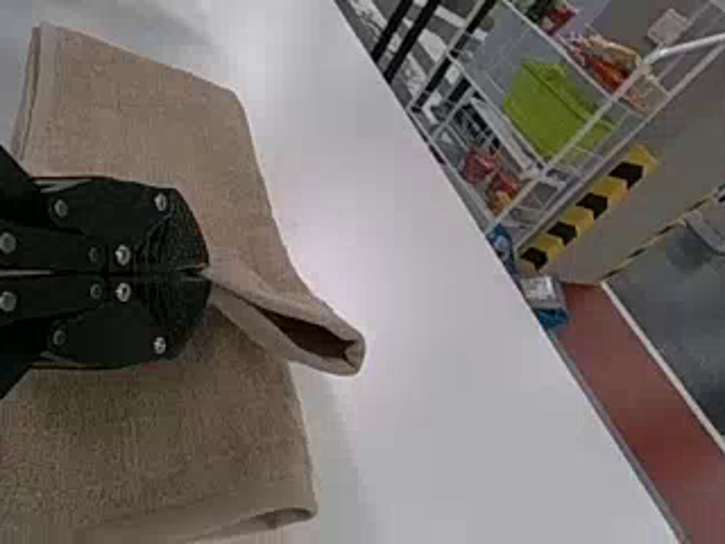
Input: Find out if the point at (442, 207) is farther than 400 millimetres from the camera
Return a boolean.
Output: True
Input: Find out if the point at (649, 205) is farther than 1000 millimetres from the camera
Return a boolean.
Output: True
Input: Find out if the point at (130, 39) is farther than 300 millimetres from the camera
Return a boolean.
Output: True
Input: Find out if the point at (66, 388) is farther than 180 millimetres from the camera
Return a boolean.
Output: True
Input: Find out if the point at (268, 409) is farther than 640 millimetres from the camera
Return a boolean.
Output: False
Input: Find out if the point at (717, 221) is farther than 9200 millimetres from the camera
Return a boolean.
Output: False
